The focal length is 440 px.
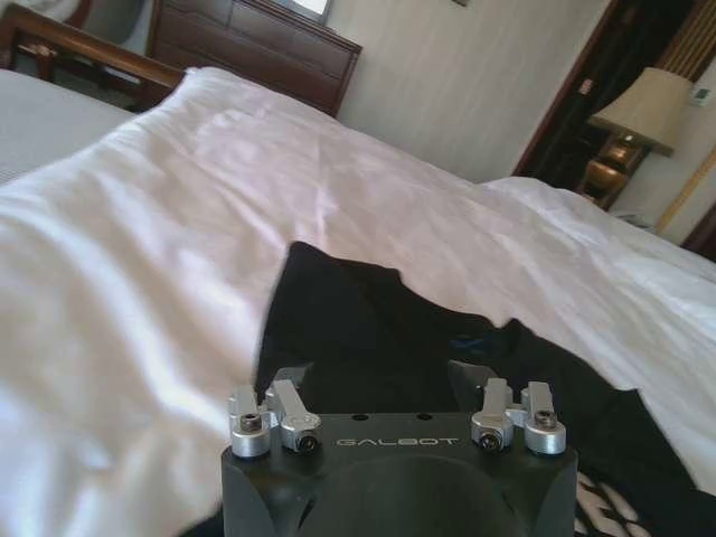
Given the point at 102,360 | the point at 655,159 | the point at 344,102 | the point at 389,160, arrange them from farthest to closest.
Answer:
the point at 344,102 → the point at 655,159 → the point at 389,160 → the point at 102,360

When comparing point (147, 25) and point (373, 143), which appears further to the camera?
point (147, 25)

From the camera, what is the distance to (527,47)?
3.162 meters

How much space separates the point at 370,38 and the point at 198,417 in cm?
324.5

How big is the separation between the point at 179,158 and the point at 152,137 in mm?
70

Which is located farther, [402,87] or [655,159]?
[402,87]

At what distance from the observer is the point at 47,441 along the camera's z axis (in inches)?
7.75

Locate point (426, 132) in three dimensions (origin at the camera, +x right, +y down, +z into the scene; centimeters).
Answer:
(50.4, -108.5, 335.8)

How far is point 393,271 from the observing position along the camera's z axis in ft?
1.501

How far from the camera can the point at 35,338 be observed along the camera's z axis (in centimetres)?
24.1

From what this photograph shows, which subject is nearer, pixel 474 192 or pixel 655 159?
pixel 474 192

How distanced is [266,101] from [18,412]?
1063mm

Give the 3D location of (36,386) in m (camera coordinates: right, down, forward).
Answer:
(-0.160, 0.055, 0.216)

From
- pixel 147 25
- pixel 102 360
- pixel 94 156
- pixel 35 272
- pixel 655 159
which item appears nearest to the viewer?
pixel 102 360

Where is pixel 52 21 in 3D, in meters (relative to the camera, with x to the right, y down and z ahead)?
(-0.831, -0.683, 1.180)

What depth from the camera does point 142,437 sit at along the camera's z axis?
0.712ft

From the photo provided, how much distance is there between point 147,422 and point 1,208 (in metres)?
0.237

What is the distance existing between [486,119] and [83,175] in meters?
3.370

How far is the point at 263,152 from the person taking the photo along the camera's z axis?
728 millimetres

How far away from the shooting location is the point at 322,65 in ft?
8.575

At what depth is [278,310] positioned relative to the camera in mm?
330

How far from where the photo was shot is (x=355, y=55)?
261.2 cm

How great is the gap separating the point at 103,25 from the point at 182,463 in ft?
9.417
